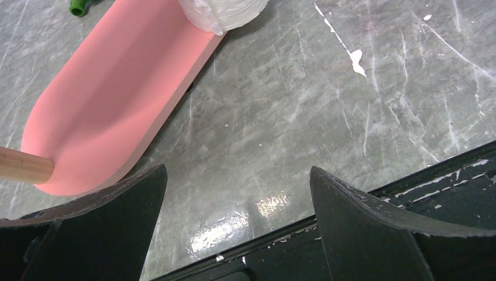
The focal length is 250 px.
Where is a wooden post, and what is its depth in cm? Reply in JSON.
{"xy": [24, 168], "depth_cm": 25.3}
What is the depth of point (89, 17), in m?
0.399
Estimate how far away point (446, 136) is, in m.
0.216
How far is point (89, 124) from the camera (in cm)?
28.6
